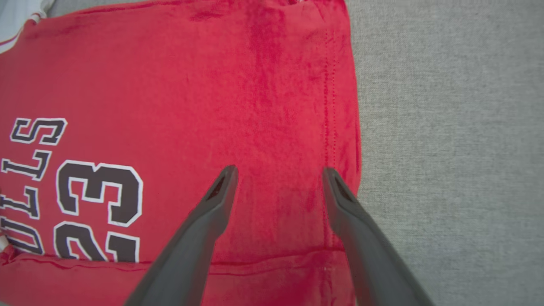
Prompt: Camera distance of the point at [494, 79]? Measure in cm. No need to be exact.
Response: About 12 cm from the camera.

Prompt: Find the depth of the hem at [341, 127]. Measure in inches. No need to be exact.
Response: Its depth is about 5 in.

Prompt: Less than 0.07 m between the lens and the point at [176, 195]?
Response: nope

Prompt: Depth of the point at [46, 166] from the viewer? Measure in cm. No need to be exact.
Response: Its depth is about 17 cm.

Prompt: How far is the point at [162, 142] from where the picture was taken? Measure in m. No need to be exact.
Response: Estimated at 0.15 m.

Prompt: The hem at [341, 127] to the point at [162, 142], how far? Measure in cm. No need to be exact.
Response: It comes to 12 cm.

